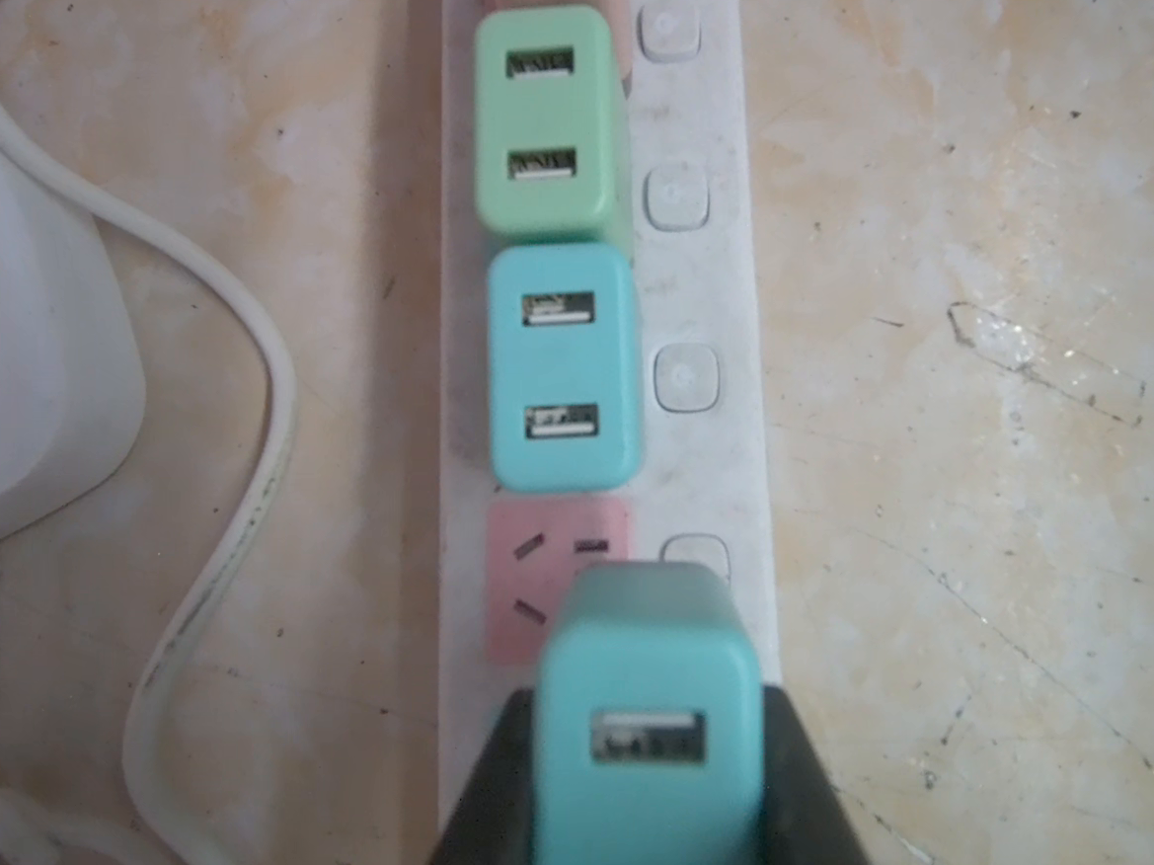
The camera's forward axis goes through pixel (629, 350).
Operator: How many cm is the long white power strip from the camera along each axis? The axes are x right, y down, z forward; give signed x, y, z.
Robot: (1.1, 3.2, 15.5)
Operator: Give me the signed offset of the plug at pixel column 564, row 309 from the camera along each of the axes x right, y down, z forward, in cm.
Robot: (-1.5, -0.7, 11.8)
